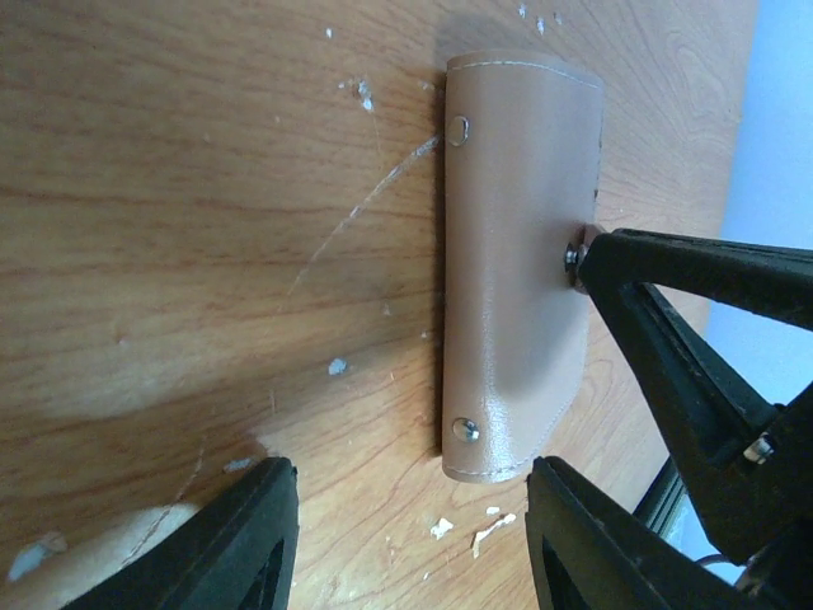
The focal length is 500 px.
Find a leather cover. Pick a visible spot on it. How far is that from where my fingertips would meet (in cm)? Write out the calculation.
Where the fingertips would meet: at (409, 488), depth ≈ 9.5 cm
Leather cover: at (524, 172), depth ≈ 11.8 cm
Ahead = object depth - fingertip depth = 11.8 - 9.5 = 2.3 cm
Right of the fingertips ≈ 2.8 cm
Down from the fingertips ≈ -6.7 cm
Distance = √(ahead² + right² + down²) = √(2.3² + 2.8² + (-6.7)²) = 7.6 cm
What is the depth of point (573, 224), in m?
0.14
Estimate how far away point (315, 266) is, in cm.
9.6
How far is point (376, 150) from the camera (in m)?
0.10
